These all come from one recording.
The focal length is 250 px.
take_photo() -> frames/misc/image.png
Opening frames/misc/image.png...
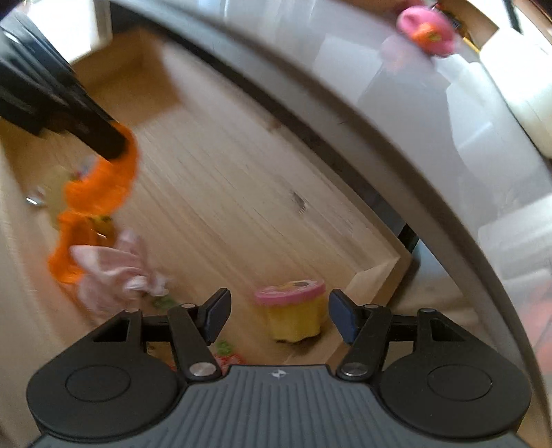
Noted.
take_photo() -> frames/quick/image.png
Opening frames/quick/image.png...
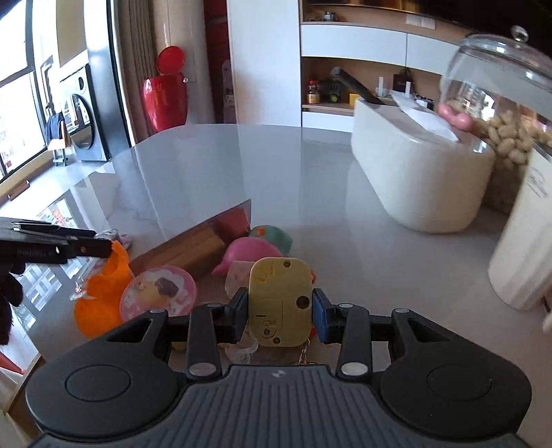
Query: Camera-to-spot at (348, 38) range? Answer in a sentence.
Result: The range from the camera to the spot at (348, 38) is 110.3 cm.
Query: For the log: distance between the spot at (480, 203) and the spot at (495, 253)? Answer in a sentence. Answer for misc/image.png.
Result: The distance separating the spot at (480, 203) and the spot at (495, 253) is roughly 2.4 cm.
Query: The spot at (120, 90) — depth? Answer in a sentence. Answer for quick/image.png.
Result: The spot at (120, 90) has a depth from the camera of 128.4 cm.
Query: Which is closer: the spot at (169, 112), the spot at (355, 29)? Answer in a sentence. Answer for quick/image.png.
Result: Of the spot at (355, 29) and the spot at (169, 112), the one nearer the lens is the spot at (355, 29).
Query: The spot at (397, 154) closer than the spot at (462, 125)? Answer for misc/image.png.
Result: yes
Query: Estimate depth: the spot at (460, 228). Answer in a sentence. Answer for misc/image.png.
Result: The depth of the spot at (460, 228) is 8.2 cm.
